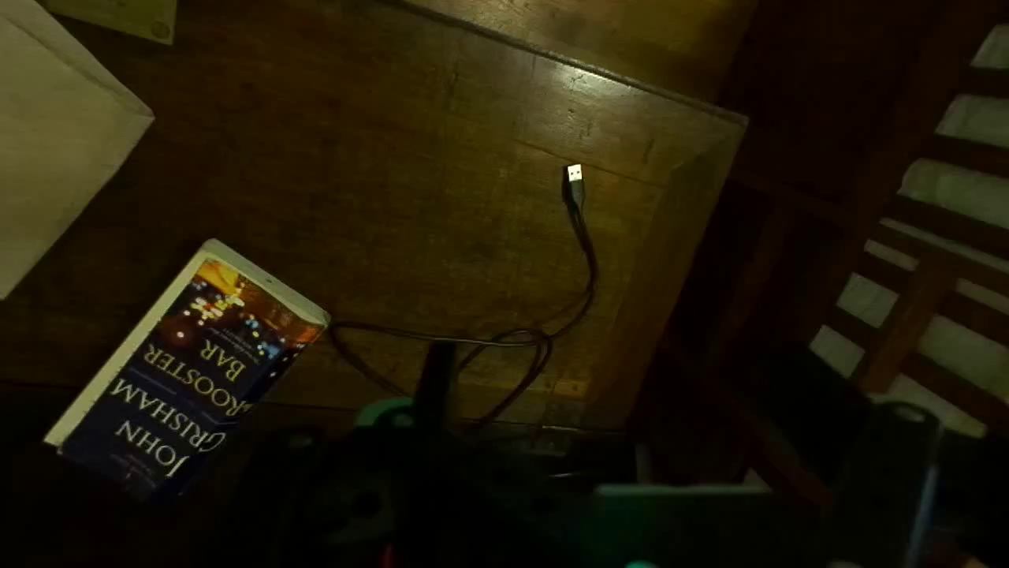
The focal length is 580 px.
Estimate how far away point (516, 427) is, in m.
0.592
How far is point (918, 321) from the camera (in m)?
0.901
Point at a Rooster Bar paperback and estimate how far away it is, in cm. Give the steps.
Location: (229, 326)
Edge pixels: (106, 477), (272, 277)
Apparent size = √((272 − 106)² + (477 − 277)²) = 260 px
True size ≈ 20.5 cm
Distance = focal length × true size ÷ apparent size = 580 × 20.5 ÷ 260 = 45.7 cm
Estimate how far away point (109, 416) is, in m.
0.445
